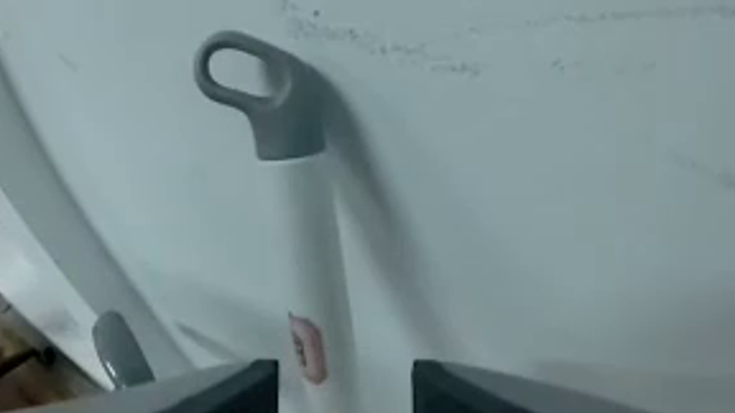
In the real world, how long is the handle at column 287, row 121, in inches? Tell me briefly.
It measures roughly 1.9 inches.
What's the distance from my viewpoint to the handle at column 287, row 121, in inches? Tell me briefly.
Around 4.6 inches.
